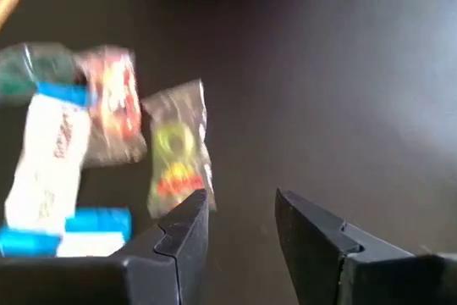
### Are the gripper and the small greenish packet @ [174, 152] aligned to within 5 cm?
yes

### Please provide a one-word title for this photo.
Packets

### how far do I still have to push forward to be even with the small greenish packet @ [174, 152]
Report lengths in centimetres.
5.2

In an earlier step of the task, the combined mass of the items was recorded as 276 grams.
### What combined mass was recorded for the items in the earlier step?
The recorded combined mass was 276 grams.

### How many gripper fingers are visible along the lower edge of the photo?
Two gripper fingers.

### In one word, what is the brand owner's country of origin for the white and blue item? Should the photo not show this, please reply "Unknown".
Unknown

